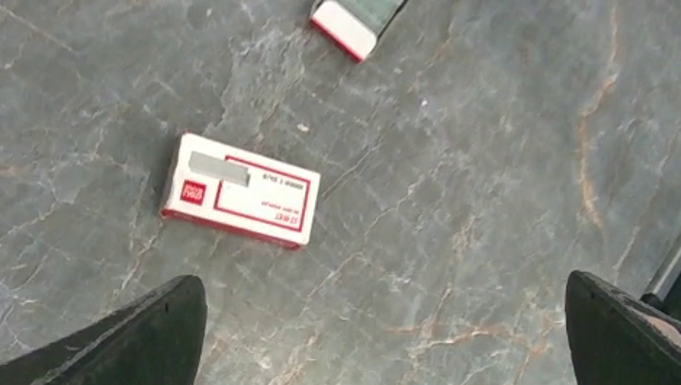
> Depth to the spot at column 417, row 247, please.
Roughly 13.5in.
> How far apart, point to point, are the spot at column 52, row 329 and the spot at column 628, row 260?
I'd say 13.5in.
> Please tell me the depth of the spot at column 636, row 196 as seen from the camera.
It's about 16.8in away.
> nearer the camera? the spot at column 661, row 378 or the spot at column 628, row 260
the spot at column 661, row 378
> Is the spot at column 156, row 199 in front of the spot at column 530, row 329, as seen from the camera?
Yes
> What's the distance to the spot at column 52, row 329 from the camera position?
Roughly 10.4in.
